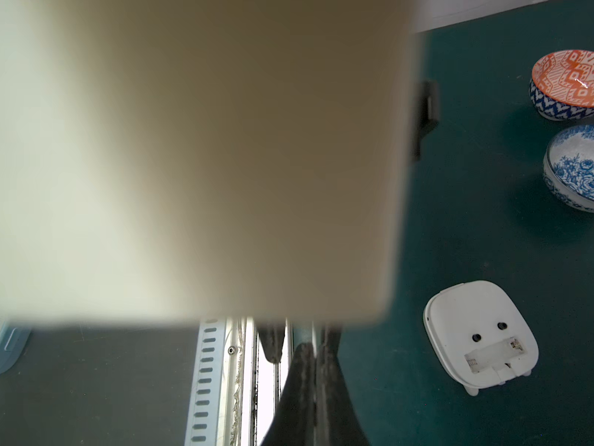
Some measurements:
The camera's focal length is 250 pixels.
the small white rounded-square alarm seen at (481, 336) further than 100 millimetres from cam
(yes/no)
yes

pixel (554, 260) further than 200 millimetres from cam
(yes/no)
yes

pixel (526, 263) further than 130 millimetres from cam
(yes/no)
yes

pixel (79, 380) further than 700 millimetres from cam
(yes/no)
no

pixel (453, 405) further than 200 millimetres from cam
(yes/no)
yes

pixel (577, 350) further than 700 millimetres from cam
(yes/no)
no

